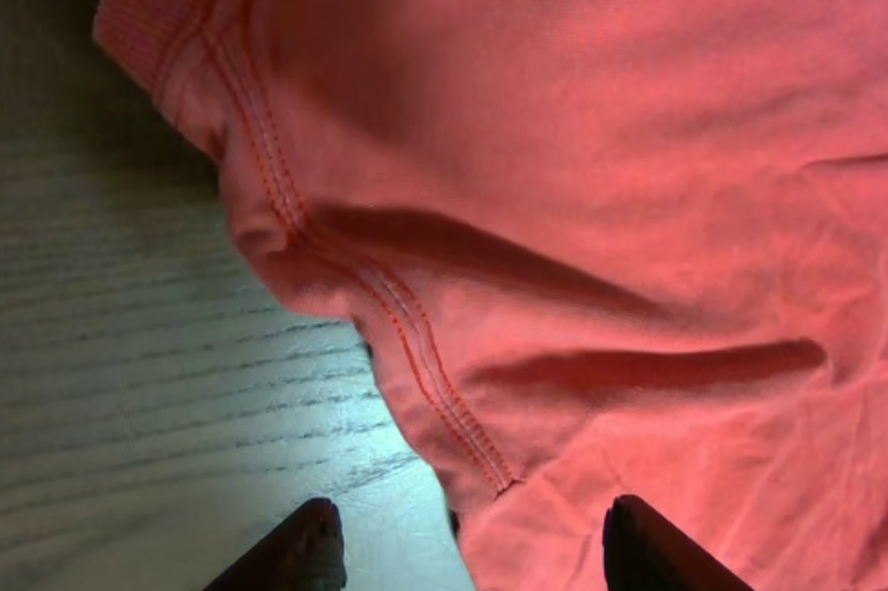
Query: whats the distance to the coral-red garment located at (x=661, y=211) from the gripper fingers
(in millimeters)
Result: Roughly 116 mm.
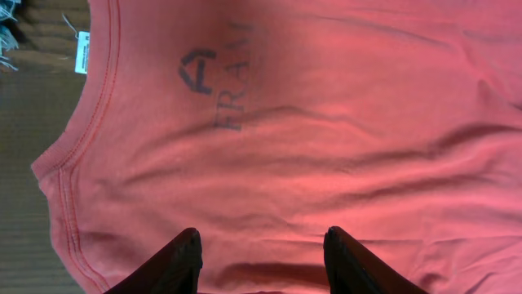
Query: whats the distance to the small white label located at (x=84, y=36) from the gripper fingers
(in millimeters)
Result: Roughly 215 mm.
